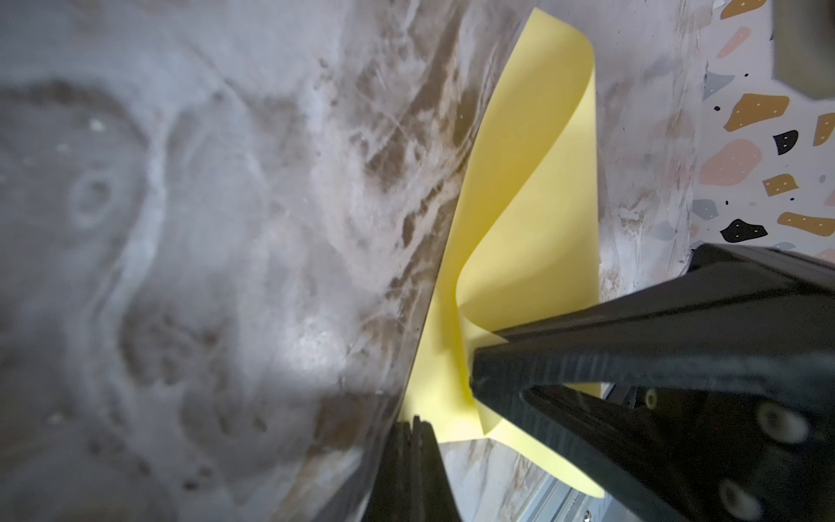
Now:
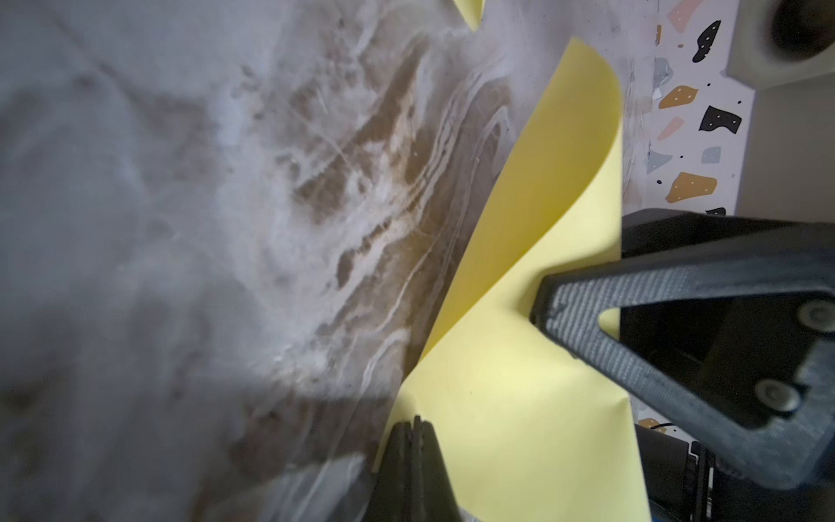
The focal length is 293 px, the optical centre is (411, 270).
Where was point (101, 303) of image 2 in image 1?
[247, 269]
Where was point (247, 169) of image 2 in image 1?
[330, 151]
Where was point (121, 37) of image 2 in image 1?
[235, 53]
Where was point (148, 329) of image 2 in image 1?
[277, 287]
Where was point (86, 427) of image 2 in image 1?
[248, 358]
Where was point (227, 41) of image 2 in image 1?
[306, 39]
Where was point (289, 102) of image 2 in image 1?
[356, 85]
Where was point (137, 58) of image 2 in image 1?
[247, 69]
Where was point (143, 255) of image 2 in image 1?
[268, 230]
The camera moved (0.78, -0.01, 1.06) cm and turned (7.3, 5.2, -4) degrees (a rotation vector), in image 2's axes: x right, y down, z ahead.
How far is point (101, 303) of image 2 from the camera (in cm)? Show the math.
Same point in image 1: (247, 269)
Lens distortion: small
Corrected for the turn = (247, 269) rotated by (-7.3, -5.2, 4) degrees = (208, 294)
Disparity in x = 208 - 101 = 107 px
Pixels from centre = 208 - 411 = -203 px
Depth = (focal length · move right - pixels from centre · move ahead) / disparity = (293 · 0.78 - (-203) · 1.06) / 107 = (228.54 - (-215.18)) / 107 = 443.72 / 107 = 4.1 cm
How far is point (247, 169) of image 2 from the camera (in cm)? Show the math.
Same point in image 1: (330, 151)
Lens distortion: small
Corrected for the turn = (330, 151) rotated by (-7.3, -5.2, 4) degrees = (312, 184)
Disparity in x = 312 - 247 = 65 px
Pixels from centre = 312 - 411 = -99 px
Depth = (focal length · move right - pixels from centre · move ahead) / disparity = (293 · 0.78 - (-99) · 1.06) / 65 = (228.54 - (-104.94)) / 65 = 333.48 / 65 = 5.1 cm
